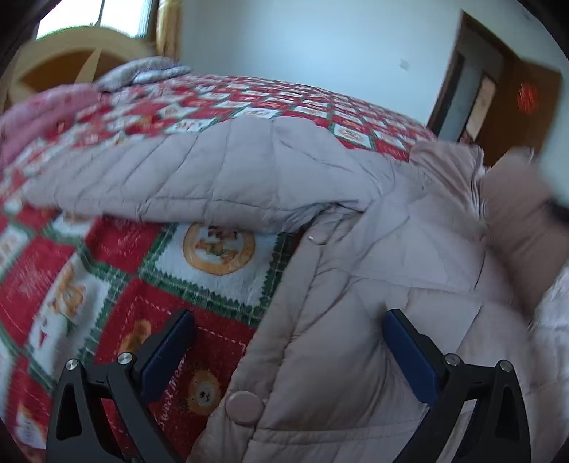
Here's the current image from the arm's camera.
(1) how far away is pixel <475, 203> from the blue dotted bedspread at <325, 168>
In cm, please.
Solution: Not in view
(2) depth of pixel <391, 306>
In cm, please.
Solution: 10.3 cm
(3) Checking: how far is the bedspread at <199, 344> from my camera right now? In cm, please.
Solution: 9.3 cm
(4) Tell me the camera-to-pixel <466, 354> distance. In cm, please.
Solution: 7.7 cm
